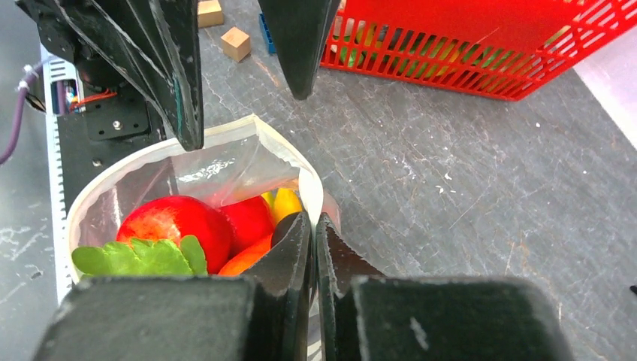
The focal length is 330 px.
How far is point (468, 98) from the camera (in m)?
0.520
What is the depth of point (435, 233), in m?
0.420
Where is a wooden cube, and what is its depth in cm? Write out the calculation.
Position in the image: (235, 39)
Edge pixels: (228, 55), (243, 32)
Size in pixels = √((243 − 228)² + (55 − 32)²) = 27 px
Real size ≈ 3.9 cm
Distance = focal length × real size / size in pixels = 330 × 3.9 / 27 = 47.7 cm
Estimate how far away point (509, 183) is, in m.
0.468
